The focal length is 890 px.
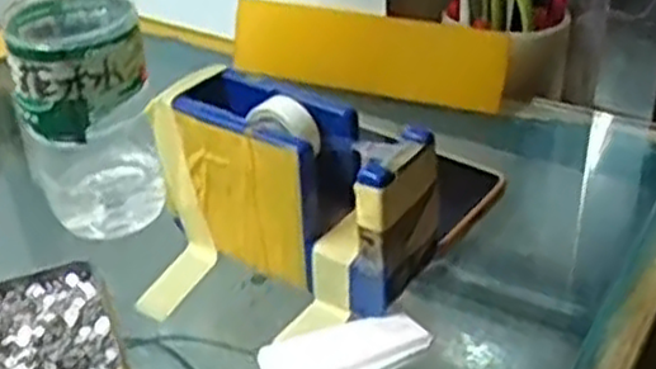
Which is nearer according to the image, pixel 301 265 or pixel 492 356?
pixel 301 265

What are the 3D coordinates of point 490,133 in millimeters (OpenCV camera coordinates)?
(106, -33, 583)

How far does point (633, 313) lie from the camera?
41.0cm

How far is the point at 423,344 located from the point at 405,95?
9.29 inches

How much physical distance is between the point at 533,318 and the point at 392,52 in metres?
0.22

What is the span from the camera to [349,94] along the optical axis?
23.41 inches

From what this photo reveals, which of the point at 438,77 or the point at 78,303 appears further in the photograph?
the point at 438,77

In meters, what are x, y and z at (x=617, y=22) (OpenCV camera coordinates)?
(0.210, -0.118, 0.653)

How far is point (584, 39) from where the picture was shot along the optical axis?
61.0cm

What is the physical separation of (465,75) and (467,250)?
215mm

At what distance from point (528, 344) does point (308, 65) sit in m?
0.25

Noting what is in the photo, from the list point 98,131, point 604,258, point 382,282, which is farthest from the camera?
point 604,258

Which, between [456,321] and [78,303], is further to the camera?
[456,321]

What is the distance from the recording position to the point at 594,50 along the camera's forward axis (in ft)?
2.02

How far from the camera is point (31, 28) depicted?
17.77 inches

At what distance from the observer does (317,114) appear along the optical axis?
0.41 metres

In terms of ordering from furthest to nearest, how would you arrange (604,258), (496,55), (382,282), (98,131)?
1. (604,258)
2. (496,55)
3. (98,131)
4. (382,282)

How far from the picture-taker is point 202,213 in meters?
0.44

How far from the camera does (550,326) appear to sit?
633 millimetres

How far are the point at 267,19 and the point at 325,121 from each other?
0.22 metres

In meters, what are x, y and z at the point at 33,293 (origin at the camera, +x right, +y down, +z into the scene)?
(-0.139, 0.052, 0.418)

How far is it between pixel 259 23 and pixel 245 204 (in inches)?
8.91

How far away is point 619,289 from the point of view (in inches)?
16.64
